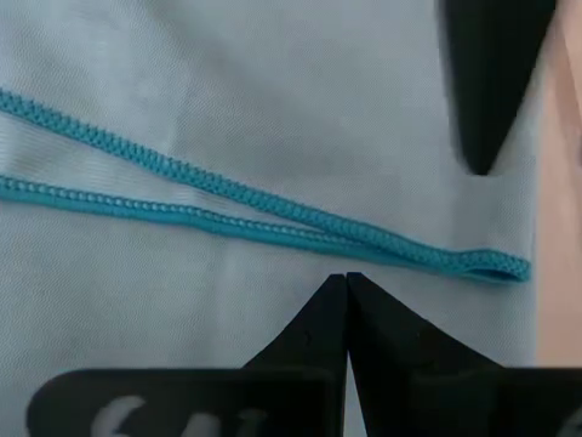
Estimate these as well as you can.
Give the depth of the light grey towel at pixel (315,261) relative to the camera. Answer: 121 millimeters.
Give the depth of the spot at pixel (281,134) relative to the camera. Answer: 122 millimeters.
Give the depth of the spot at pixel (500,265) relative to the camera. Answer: 118 millimeters.
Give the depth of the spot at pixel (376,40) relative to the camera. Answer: 138 millimeters.
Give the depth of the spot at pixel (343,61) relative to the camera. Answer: 132 millimeters.
